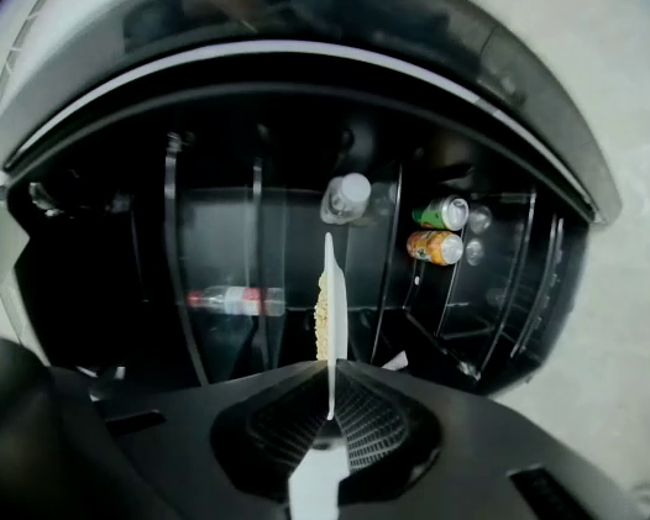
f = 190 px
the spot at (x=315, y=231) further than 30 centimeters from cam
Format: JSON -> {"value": true}
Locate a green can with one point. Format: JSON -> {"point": [443, 215]}
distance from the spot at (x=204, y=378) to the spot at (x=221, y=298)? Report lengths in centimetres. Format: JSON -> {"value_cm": 23.1}
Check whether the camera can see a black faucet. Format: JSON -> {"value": false}
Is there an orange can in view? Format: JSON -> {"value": true}
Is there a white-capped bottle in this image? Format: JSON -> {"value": true}
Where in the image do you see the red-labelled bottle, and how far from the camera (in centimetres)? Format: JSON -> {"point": [232, 301], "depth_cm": 37.1}
